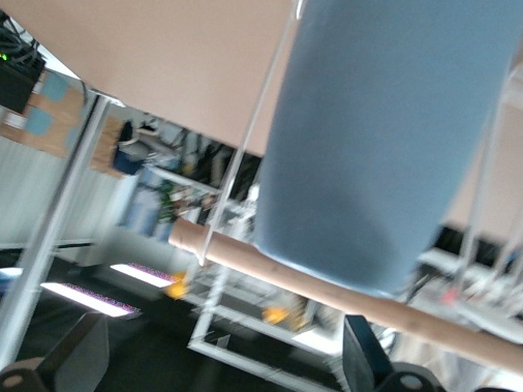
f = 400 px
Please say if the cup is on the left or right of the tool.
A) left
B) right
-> B)
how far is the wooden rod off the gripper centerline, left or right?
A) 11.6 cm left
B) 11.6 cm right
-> B)
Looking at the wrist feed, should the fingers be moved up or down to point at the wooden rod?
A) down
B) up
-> A)
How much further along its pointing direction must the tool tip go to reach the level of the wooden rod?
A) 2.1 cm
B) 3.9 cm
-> A)
